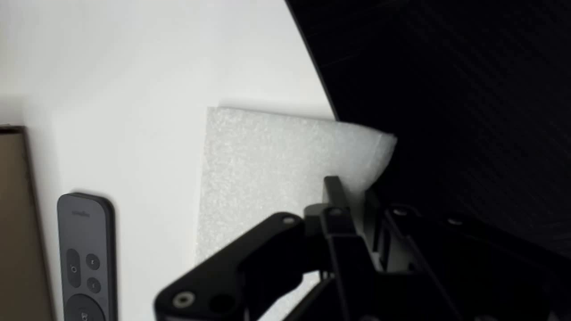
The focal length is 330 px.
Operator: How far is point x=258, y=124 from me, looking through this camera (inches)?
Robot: About 7.6in.
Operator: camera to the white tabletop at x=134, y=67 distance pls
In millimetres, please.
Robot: About 218mm.
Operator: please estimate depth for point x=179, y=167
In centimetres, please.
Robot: About 22.2cm.
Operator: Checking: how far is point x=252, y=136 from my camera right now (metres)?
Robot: About 0.194m.
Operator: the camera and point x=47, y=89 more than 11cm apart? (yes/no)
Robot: Yes.
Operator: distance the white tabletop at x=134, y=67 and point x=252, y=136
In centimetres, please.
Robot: About 9.7cm.
